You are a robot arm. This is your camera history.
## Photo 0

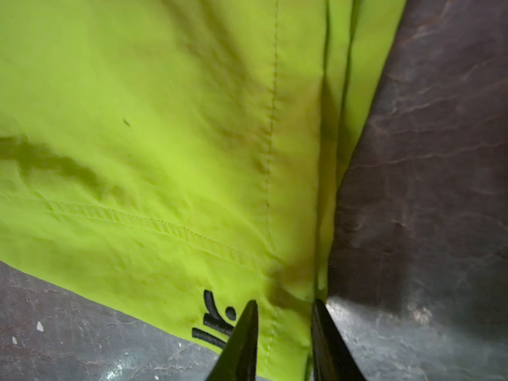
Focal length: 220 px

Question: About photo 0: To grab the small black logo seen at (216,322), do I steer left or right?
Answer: Left, as far as I can tell.

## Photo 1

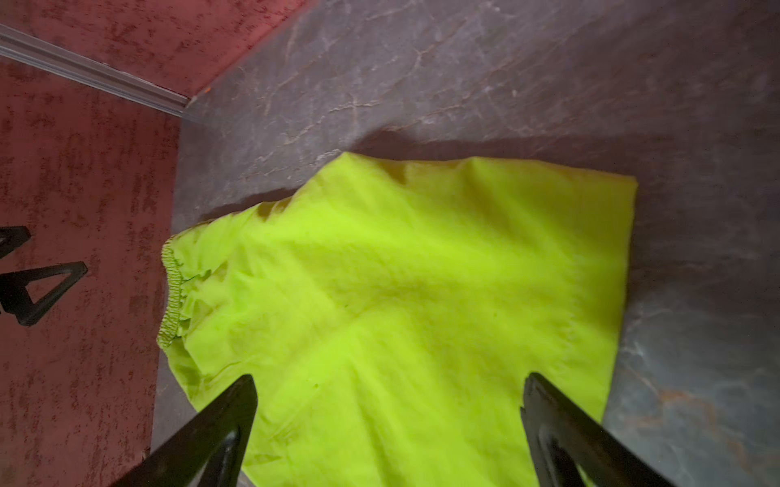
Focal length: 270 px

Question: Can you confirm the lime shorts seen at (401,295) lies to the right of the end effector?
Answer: yes

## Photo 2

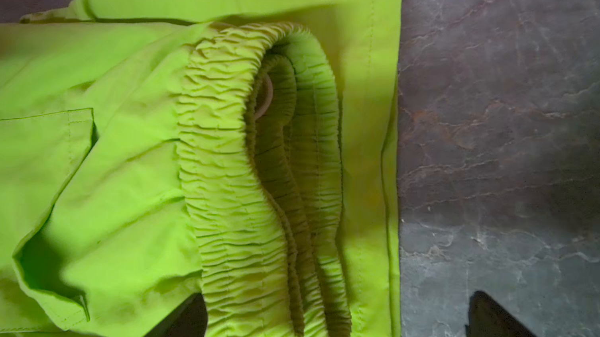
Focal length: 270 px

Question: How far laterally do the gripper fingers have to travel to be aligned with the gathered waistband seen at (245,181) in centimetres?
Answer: Roughly 3.7 centimeters left for the gathered waistband seen at (245,181).

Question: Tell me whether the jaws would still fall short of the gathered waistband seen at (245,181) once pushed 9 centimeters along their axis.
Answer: no

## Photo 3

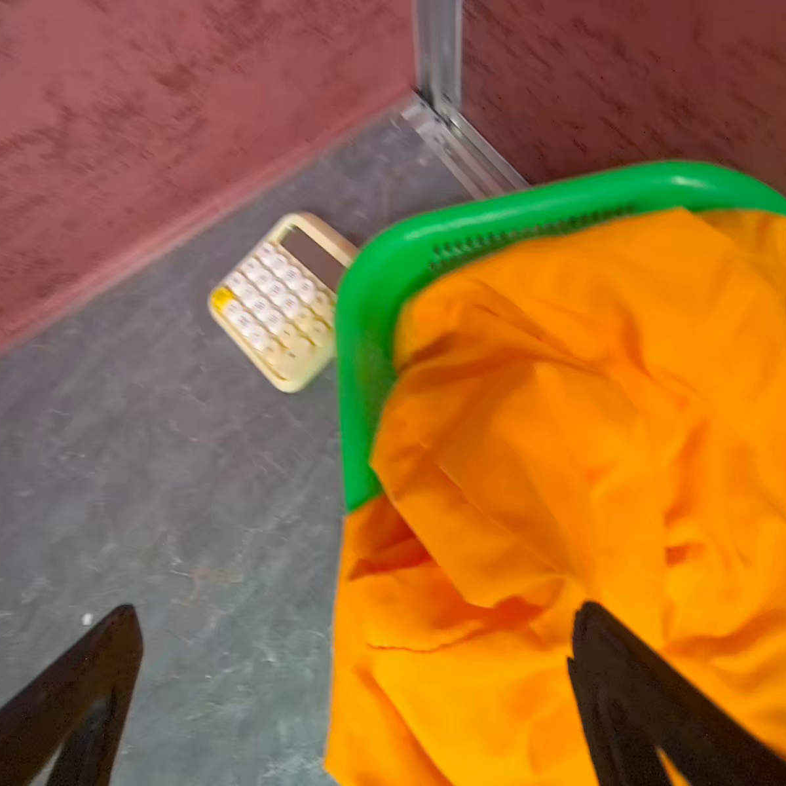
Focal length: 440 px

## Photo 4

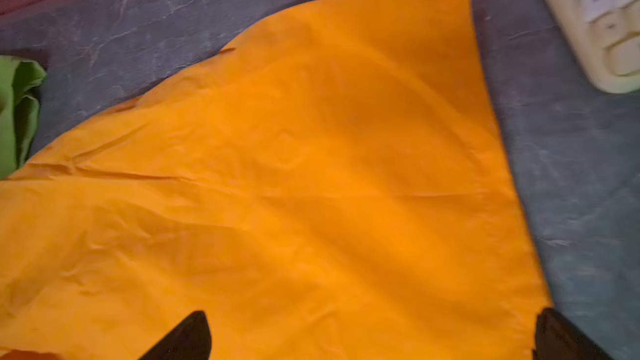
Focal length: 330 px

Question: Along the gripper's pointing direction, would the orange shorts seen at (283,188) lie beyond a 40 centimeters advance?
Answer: no

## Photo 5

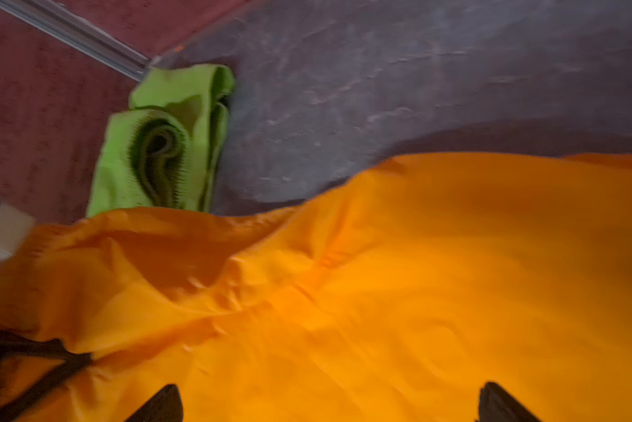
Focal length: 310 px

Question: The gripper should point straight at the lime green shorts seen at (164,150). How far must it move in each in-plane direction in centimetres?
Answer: I'd say 19.4 centimeters left and 0.1 centimeters up.

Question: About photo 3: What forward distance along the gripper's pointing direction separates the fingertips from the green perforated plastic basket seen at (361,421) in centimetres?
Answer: The green perforated plastic basket seen at (361,421): 15.3 centimeters.

